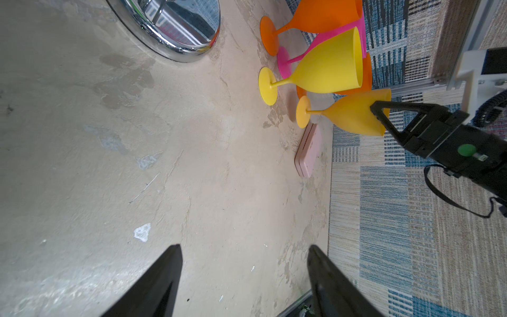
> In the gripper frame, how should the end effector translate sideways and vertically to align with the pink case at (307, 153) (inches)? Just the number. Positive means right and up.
(6.5, -4.9)
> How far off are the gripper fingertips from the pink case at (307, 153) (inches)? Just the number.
16.4
